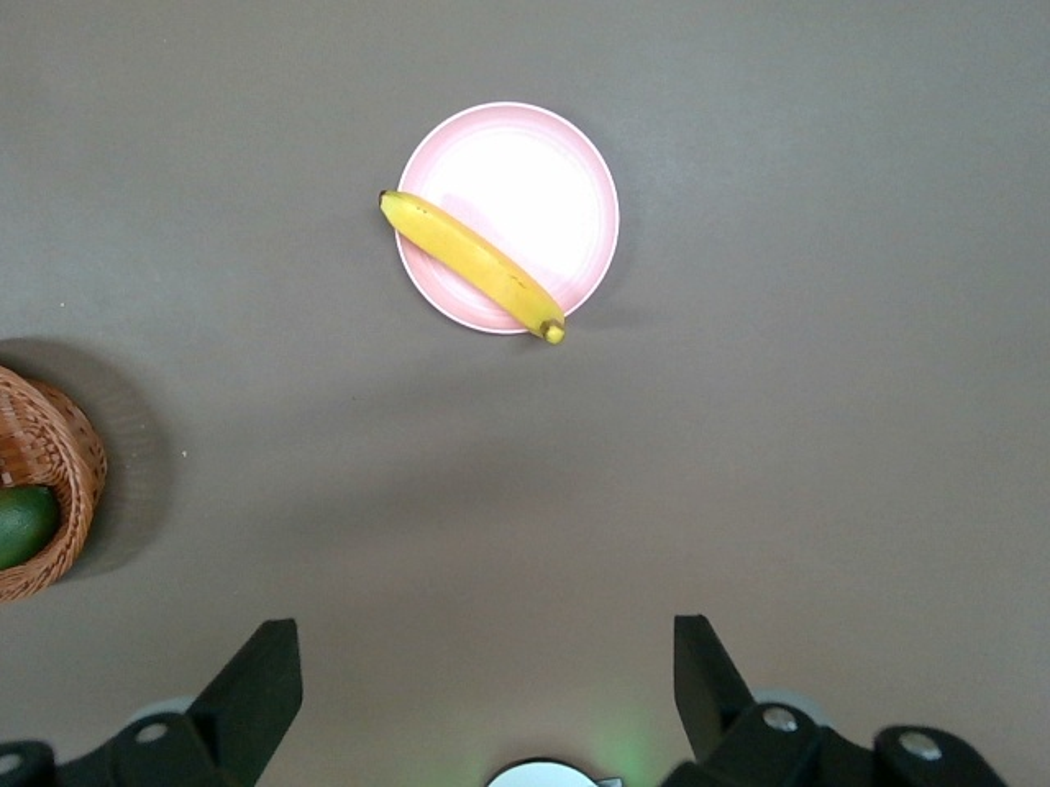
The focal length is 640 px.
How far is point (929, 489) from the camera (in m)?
0.622
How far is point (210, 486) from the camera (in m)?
0.634
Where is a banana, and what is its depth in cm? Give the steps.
Location: (438, 233)
Opposite edges: (383, 192), (563, 327)
Apparent span = √((563 - 383)² + (327 - 192)²) = 225 px
Real span ≈ 18.7 cm
Distance from the camera = focal length · real span / apparent span = 640 · 18.7 / 225 = 53.2 cm
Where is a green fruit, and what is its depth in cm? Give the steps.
Location: (30, 515)
Opposite edges: (30, 486), (30, 558)
Apparent span = 558 - 486 = 72 px
Real span ≈ 6.9 cm
Distance from the camera = focal length · real span / apparent span = 640 · 6.9 / 72 = 61.3 cm
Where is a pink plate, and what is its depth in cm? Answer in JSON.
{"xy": [509, 168], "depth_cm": 55.9}
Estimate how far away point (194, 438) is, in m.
0.623
